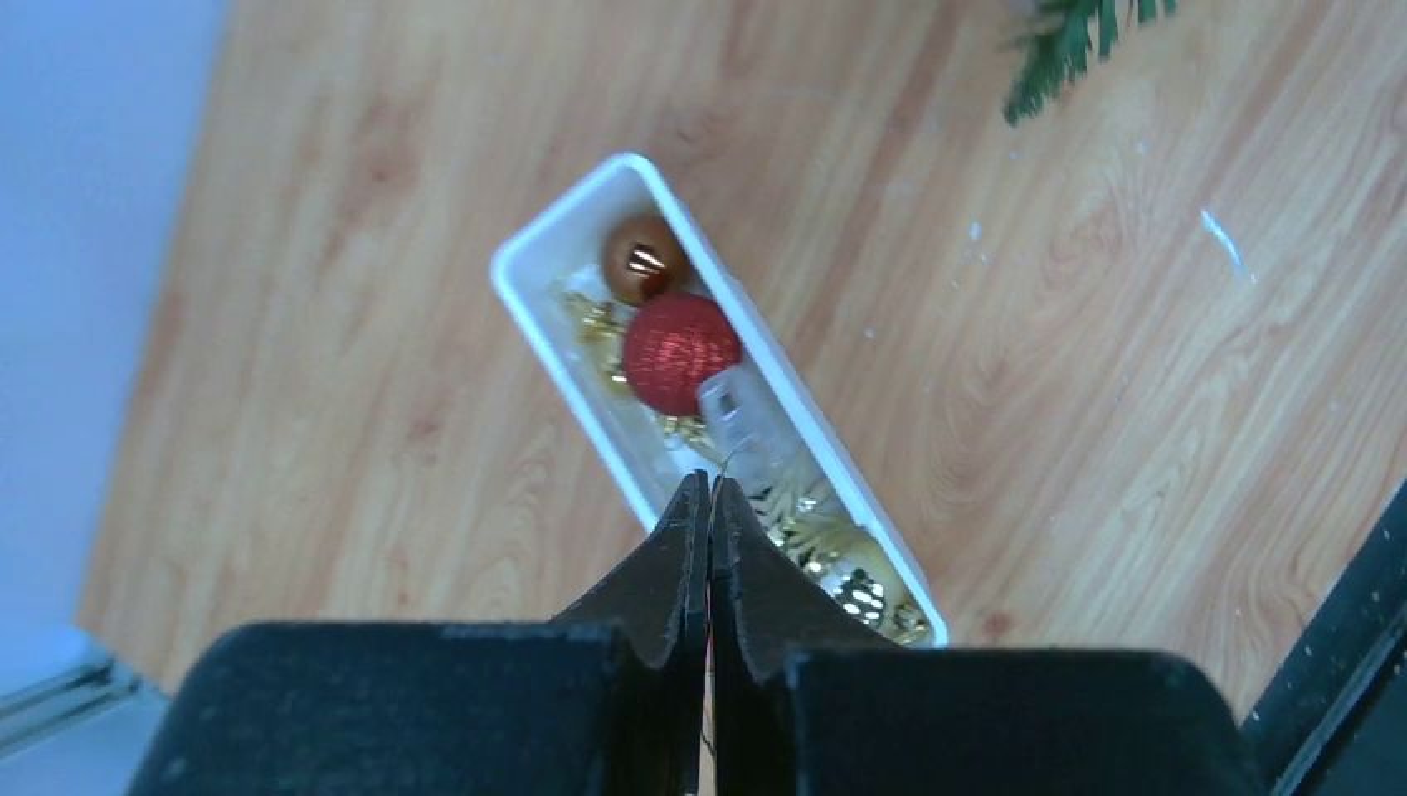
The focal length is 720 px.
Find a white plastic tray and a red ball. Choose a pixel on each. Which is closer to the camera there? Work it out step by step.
White plastic tray: at (550, 256), depth ≈ 36.4 cm
Red ball: at (681, 339), depth ≈ 32.1 cm
Depths: 32.1 < 36.4
Answer: red ball
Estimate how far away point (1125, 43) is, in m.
0.323
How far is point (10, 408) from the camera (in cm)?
45.6
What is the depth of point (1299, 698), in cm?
33.3
